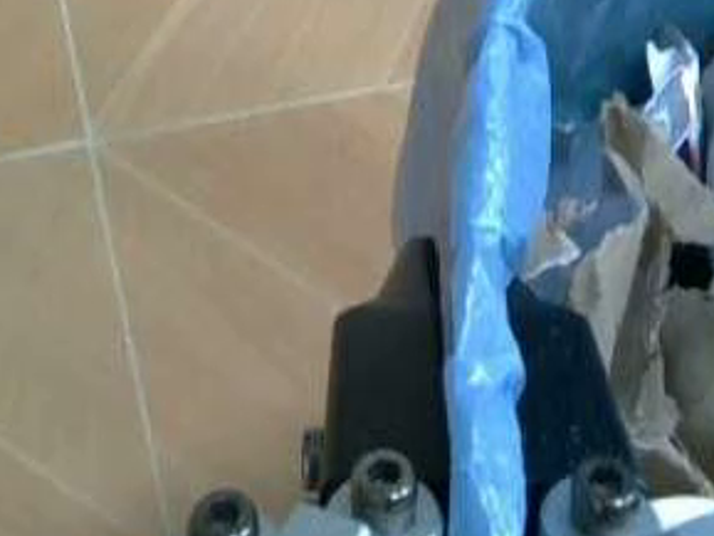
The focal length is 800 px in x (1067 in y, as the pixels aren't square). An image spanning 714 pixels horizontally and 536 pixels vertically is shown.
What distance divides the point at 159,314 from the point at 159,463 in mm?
65

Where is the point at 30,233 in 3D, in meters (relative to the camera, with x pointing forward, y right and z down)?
(0.453, -0.183, -0.015)

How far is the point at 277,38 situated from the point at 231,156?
8.5cm

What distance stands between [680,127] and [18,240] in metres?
0.366

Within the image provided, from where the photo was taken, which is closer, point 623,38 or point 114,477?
point 623,38

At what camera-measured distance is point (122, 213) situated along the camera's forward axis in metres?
0.472

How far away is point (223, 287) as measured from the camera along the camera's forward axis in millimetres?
470

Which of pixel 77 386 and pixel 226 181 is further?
pixel 226 181

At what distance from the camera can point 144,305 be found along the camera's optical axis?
45.3 cm

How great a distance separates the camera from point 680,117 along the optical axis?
8.12 inches

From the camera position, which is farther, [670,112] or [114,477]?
[114,477]

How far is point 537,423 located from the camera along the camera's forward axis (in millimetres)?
106

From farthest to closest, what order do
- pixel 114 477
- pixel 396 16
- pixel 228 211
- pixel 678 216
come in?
pixel 396 16 → pixel 228 211 → pixel 114 477 → pixel 678 216

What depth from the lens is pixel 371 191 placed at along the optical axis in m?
0.522

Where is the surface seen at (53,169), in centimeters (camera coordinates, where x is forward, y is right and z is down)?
(47.3, -17.8, -4.4)

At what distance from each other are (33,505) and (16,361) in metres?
0.060

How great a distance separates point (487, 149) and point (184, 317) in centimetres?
36.0

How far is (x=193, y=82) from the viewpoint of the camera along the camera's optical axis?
522 millimetres

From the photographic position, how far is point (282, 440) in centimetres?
44.3

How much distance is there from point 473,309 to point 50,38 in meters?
0.467

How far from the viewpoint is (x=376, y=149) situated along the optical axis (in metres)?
0.536

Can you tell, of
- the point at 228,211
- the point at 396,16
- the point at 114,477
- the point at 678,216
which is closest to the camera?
the point at 678,216

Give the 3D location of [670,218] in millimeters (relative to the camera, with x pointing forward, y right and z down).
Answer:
(188, 75, -9)
